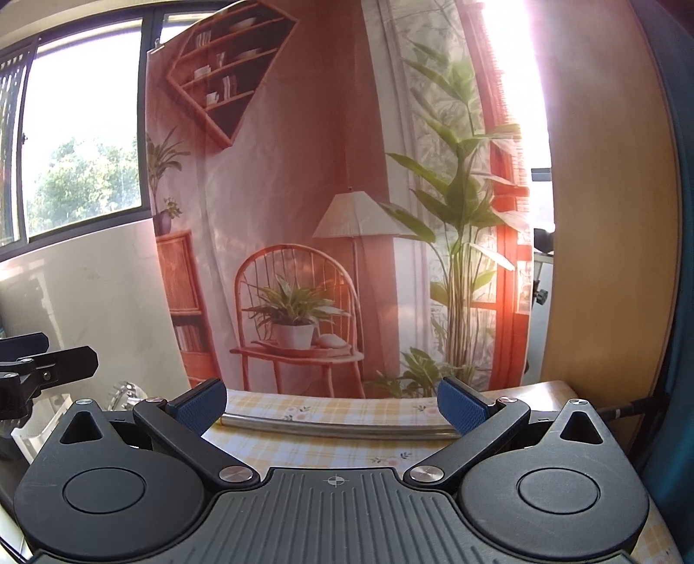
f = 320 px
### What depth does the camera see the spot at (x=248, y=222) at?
approximately 93.5 centimetres

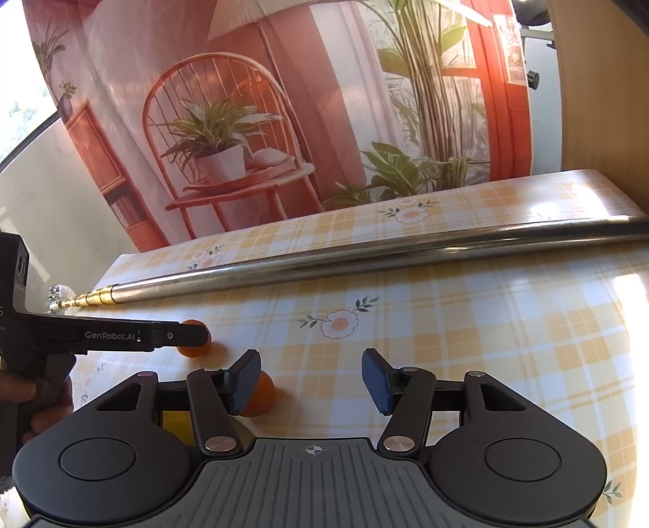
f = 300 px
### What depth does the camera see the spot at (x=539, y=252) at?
approximately 21.7 centimetres

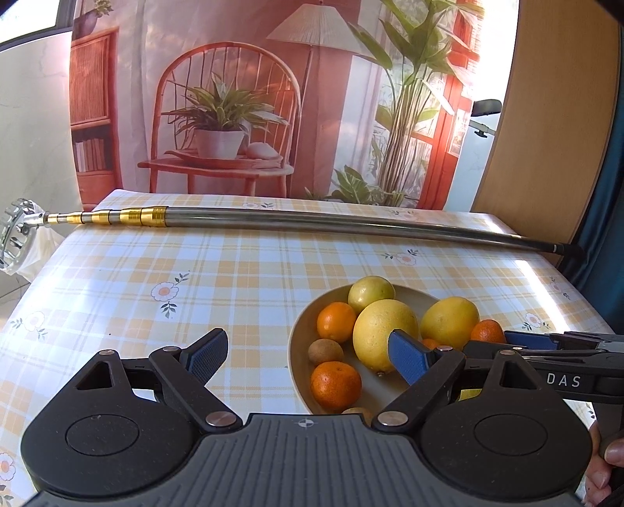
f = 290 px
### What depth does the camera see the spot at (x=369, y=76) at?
approximately 64.4 centimetres

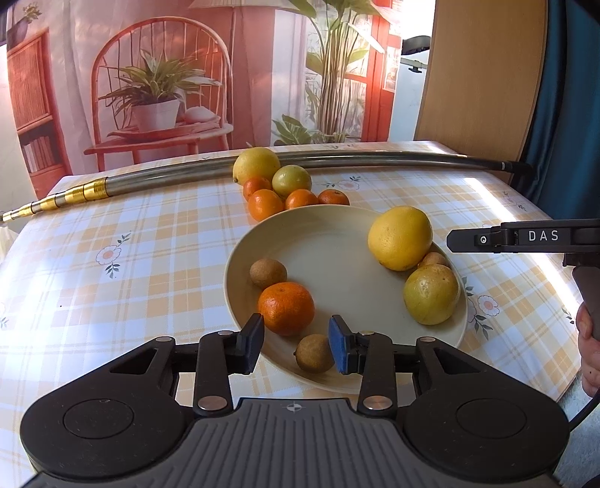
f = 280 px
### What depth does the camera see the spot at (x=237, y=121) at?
approximately 72.8 centimetres

